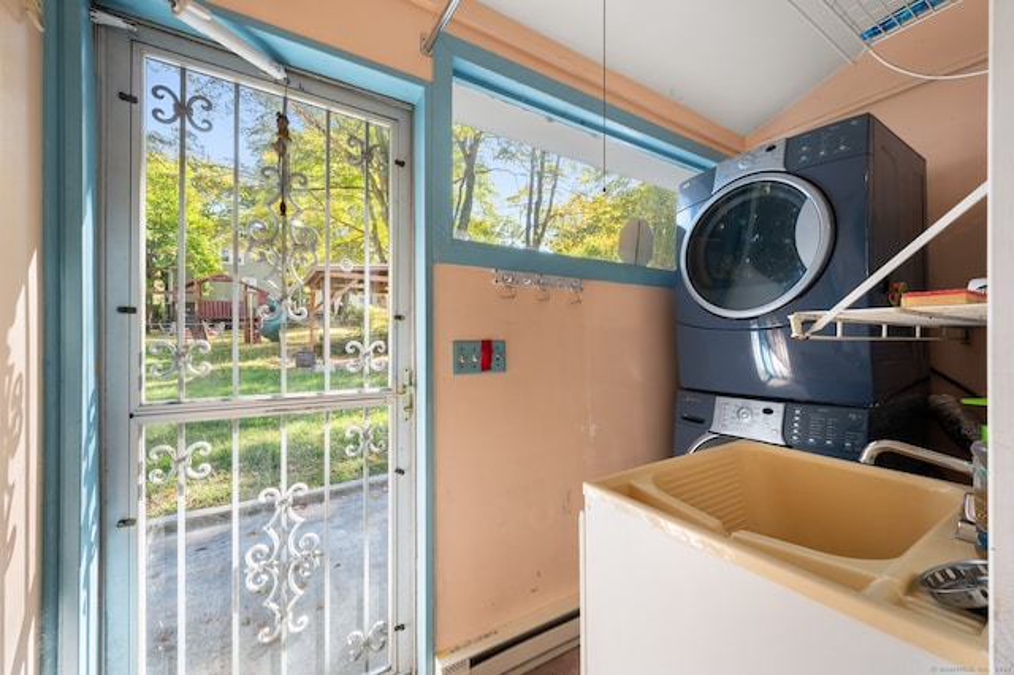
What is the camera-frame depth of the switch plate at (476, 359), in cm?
135.0
